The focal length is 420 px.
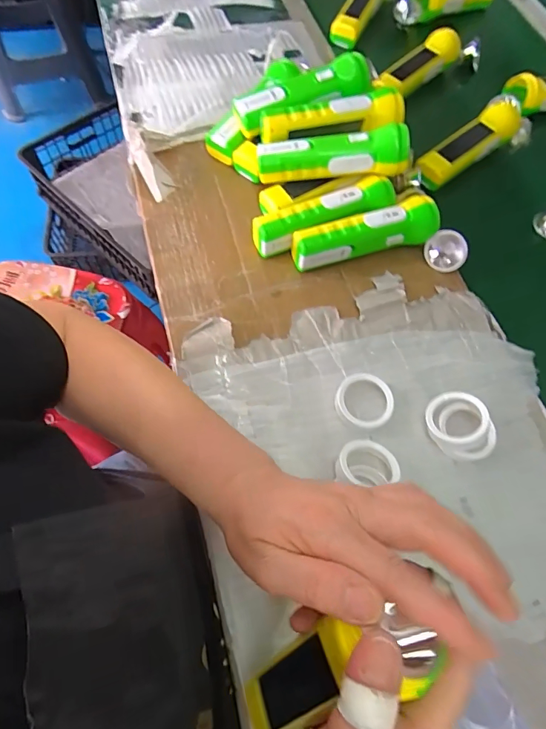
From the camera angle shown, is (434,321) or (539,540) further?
(434,321)

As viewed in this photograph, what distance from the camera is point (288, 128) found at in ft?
1.457

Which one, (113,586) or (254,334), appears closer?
(113,586)

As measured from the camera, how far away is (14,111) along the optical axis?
4.632 ft

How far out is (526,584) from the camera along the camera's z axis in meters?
0.334

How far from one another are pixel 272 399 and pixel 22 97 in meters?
1.554

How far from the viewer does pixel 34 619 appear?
0.164m

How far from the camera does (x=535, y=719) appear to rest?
0.972 feet

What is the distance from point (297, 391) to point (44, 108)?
1.539 m

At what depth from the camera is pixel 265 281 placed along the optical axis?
0.453 meters

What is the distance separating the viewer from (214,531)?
1.128ft

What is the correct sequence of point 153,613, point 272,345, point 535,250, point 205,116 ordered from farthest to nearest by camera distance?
point 535,250, point 205,116, point 272,345, point 153,613

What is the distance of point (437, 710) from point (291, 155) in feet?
1.498

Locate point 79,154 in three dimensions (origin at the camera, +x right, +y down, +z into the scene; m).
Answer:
(-0.565, -0.610, 1.217)

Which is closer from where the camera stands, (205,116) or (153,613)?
(153,613)

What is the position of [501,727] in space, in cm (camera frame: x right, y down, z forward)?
(15.6, 24.8, 28.6)

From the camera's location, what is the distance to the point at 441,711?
186 mm

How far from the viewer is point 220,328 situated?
16.56 inches

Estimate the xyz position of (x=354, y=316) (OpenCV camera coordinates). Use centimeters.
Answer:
(8.4, -5.0, 43.4)

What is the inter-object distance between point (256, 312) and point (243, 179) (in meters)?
0.185

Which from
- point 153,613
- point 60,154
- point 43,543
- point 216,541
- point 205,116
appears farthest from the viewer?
point 60,154

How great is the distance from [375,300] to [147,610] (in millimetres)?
344

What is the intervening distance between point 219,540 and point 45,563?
18.0 cm
